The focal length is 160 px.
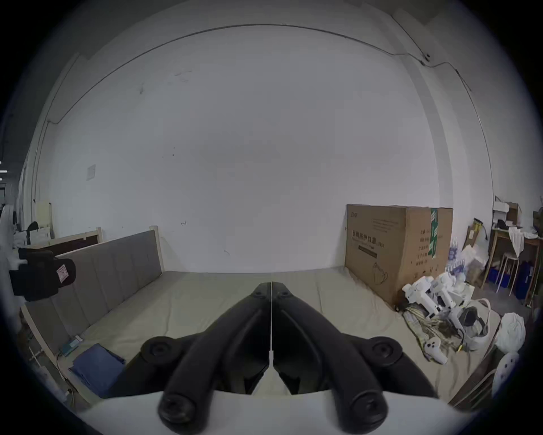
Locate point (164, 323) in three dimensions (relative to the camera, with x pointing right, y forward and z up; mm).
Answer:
(-486, 517, -478)

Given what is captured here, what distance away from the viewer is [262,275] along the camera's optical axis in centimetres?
111.8

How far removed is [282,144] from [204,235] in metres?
0.885

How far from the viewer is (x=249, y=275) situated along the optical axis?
3.627ft

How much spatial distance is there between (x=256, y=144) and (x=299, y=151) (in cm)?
31.9

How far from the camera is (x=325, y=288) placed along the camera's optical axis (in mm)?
878

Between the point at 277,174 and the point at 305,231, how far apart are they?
0.458 meters

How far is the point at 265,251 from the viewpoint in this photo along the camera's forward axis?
1.161 m

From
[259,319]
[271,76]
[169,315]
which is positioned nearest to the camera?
[259,319]

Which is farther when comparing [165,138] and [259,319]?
[165,138]

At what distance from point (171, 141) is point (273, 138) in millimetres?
837

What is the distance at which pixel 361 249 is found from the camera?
0.966m

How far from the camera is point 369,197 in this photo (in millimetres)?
1141

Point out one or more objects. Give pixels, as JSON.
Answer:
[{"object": "blue folded cloth", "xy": [96, 374]}, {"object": "controller", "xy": [435, 350]}]

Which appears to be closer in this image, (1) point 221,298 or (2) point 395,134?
(1) point 221,298

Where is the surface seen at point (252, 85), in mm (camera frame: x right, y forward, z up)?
(-153, 1041, 1097)

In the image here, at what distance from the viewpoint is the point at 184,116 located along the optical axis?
1.046 m

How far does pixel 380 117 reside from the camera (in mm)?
1051
